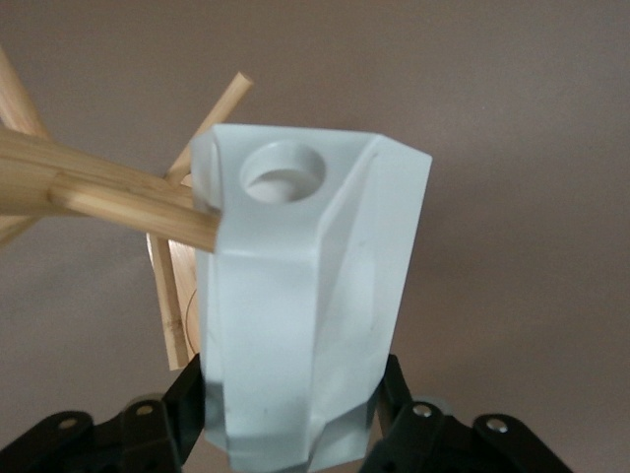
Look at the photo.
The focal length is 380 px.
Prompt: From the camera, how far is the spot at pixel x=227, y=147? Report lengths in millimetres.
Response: 101 mm

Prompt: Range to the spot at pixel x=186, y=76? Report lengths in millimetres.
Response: 359 mm

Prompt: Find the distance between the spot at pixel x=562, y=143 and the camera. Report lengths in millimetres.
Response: 387 mm

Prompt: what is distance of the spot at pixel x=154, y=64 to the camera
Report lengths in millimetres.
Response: 356 mm

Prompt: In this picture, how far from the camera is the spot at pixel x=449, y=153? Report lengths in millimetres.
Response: 380 mm

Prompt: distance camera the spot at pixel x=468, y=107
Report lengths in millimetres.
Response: 379 mm

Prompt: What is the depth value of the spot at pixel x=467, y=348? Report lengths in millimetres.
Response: 390 mm

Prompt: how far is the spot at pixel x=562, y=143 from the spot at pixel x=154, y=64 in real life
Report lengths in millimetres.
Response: 411 mm

